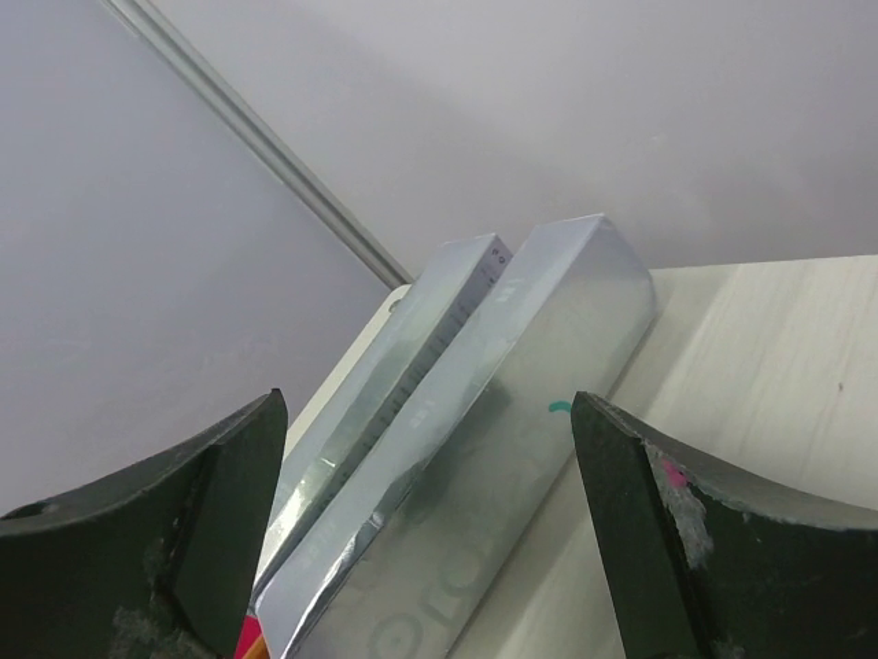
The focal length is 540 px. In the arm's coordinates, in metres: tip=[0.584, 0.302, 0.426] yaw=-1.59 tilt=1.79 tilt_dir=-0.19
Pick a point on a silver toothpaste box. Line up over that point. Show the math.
Silver toothpaste box: at (388, 575)
Spot straight below the gripper: (474, 450)
Error right in the picture ~ -0.034 m
Error up in the picture ~ -0.026 m
Picture right, in the arm's axes = (cos(yaw), sin(yaw)) = (cos(-1.59), sin(-1.59)) = (-0.019, -1.000)
Picture up, in the arm's axes = (-sin(yaw), cos(yaw)) = (1.000, -0.019)
Move = error right * picture right + error up * picture up = -0.034 * (-0.019, -1.000) + (-0.026) * (1.000, -0.019) = (-0.025, 0.034) m
Target = tip + move = (0.584, 0.302) + (-0.025, 0.034) = (0.559, 0.336) m
Length of the move = sqrt((-0.025)**2 + 0.034**2) = 0.042 m
Lined up before the move (within 0.02 m)? 0.042 >= 0.02, so no
